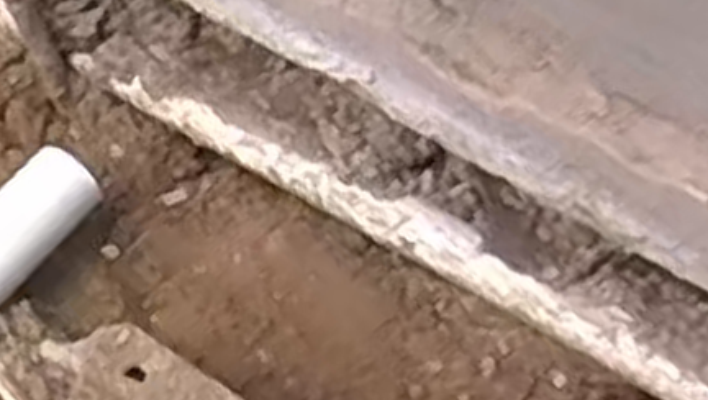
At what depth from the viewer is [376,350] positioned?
1960 mm

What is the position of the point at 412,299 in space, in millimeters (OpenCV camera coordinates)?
(88, 150, 1965)

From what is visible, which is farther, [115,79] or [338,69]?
[115,79]

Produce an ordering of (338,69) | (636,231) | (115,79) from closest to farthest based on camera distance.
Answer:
(636,231) < (338,69) < (115,79)

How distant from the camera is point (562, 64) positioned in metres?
1.523

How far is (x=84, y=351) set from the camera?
68.82 inches

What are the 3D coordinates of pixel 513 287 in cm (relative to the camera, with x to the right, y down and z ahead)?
(22.9, 12.6, 185.6)

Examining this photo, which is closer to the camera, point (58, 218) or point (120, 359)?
point (120, 359)

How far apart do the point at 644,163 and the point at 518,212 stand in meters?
0.366

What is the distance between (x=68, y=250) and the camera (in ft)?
7.007

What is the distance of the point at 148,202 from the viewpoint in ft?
7.063

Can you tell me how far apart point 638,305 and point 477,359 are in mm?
250

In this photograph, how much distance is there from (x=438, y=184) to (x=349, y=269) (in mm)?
193

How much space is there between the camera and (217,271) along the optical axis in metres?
2.066

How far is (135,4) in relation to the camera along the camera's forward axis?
2.136m

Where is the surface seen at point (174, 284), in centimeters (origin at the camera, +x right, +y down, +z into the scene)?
(-28.2, 13.4, 207.3)

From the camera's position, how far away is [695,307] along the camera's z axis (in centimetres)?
174.7

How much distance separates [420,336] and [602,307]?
290 millimetres

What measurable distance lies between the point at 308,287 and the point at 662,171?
69.9 centimetres

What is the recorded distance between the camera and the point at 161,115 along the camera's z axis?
7.087 ft

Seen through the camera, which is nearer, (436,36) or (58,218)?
(436,36)

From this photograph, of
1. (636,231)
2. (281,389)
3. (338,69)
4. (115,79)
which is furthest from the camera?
(115,79)

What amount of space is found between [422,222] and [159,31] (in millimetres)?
554
